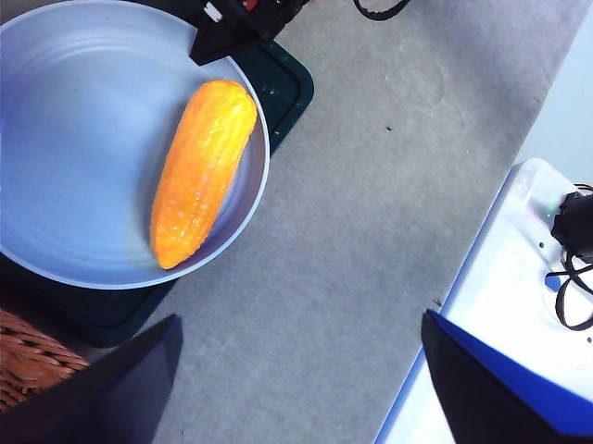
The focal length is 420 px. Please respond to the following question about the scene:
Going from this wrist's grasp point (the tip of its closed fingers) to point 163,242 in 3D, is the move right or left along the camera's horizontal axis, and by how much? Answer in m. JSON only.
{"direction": "left", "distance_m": 0.093}

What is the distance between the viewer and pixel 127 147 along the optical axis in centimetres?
31.3

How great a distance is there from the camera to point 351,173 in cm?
37.0

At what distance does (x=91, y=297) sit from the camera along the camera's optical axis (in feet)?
0.943

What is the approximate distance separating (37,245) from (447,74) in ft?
1.254

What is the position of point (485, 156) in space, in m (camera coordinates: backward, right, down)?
(-0.418, 0.180, -0.065)

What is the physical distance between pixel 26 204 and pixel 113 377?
0.246m

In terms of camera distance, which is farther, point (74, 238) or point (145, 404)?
point (74, 238)

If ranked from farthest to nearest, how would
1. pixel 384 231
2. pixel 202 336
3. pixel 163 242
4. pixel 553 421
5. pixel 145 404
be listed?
pixel 384 231, pixel 202 336, pixel 163 242, pixel 145 404, pixel 553 421

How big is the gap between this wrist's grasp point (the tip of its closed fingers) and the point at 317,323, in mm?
222

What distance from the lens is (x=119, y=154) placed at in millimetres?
310

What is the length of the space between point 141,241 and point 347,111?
208mm

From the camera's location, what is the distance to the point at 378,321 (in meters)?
0.356

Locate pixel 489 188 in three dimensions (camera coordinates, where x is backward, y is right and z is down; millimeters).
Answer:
(-413, 182, -34)

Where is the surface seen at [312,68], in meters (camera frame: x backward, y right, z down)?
(-0.375, 0.008, -0.137)

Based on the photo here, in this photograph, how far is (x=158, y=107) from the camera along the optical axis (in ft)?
1.065

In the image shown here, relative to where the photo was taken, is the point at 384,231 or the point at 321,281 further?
the point at 384,231

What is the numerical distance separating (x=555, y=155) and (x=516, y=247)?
121 millimetres

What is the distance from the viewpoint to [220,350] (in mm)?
313

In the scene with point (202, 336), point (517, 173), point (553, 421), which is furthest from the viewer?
point (517, 173)

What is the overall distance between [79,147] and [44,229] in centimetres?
6.4

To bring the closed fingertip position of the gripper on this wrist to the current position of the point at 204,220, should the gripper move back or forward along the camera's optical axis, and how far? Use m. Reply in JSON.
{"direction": "forward", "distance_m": 0.159}

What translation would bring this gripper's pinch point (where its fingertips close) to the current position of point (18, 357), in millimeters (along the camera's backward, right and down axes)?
(-106, -156, 44)

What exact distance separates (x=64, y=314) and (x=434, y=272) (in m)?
0.293

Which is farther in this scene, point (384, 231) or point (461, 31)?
point (461, 31)

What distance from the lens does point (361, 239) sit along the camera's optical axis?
1.191ft

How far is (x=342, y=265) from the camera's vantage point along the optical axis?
1.160 feet
